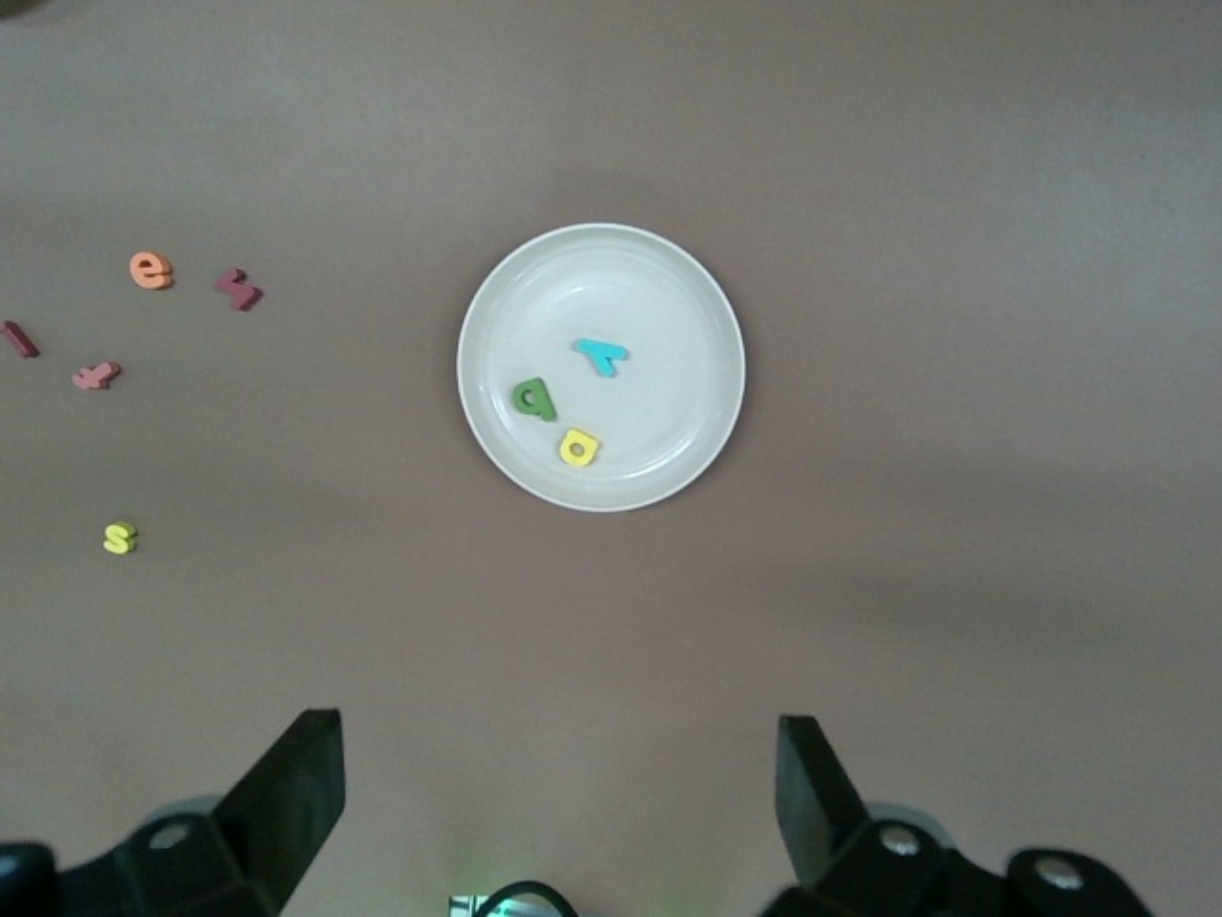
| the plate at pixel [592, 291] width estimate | 19.7 centimeters |
